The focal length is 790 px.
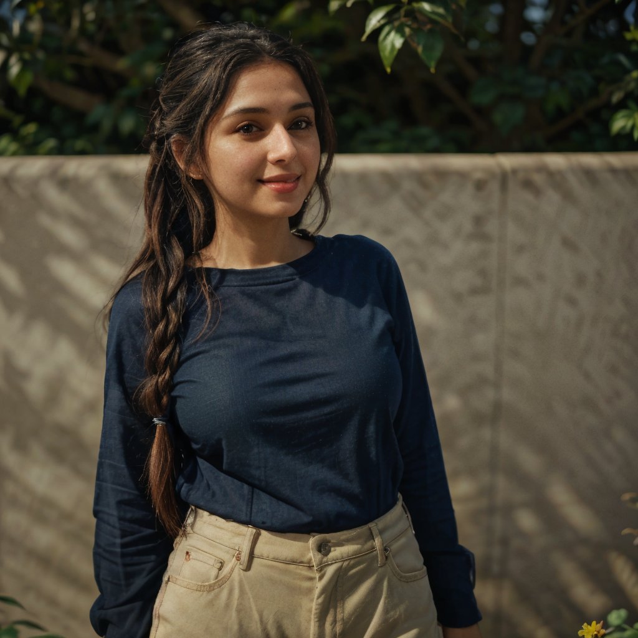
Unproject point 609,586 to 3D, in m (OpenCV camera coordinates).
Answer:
(0.91, 0.84, 2.49)

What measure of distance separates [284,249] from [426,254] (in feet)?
2.60

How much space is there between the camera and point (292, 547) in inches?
57.6

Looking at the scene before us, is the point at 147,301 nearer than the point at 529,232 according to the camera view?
Yes

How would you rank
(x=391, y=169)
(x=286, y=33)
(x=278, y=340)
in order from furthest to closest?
(x=286, y=33)
(x=391, y=169)
(x=278, y=340)

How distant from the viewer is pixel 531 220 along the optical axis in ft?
7.61

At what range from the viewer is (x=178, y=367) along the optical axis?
1.54 metres

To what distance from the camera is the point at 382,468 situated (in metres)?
1.55

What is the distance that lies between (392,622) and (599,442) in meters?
1.16

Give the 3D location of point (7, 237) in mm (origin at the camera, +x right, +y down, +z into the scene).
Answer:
(-882, -232, 2240)

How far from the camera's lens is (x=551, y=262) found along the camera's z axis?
2.34m

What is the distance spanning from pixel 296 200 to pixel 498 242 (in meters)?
0.98

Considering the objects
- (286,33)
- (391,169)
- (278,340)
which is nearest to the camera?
(278,340)

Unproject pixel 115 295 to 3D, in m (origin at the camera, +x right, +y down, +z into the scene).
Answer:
(-0.41, -0.05, 1.59)

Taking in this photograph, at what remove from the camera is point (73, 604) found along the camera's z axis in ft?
7.77

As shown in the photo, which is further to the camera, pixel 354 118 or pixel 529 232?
pixel 354 118

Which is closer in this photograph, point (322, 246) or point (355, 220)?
point (322, 246)

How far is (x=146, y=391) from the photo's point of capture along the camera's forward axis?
4.93ft

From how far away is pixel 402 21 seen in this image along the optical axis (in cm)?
221

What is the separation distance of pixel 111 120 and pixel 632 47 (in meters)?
1.89

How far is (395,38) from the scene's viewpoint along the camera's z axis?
2193mm

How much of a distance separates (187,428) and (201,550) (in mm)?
231

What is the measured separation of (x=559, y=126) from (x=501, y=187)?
998mm
